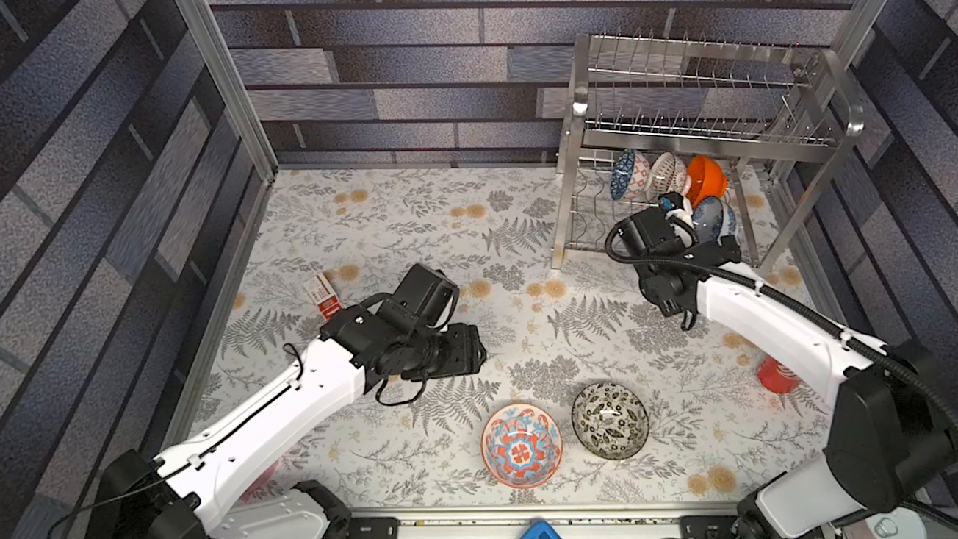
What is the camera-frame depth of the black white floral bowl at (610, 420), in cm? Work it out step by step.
Actual size: about 11.7 cm
Edge pixels: (610, 381), (610, 459)
Apparent size = 459 - 381 = 78 px
Focal length: about 530 px
Distance = focal length * actual size / apparent size = 530 * 11.7 / 78 = 79.5 cm
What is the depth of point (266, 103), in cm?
113.2
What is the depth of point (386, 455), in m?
0.839
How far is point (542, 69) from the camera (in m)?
1.082
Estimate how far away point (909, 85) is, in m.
0.875
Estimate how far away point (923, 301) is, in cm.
84.6
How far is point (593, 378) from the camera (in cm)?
91.7
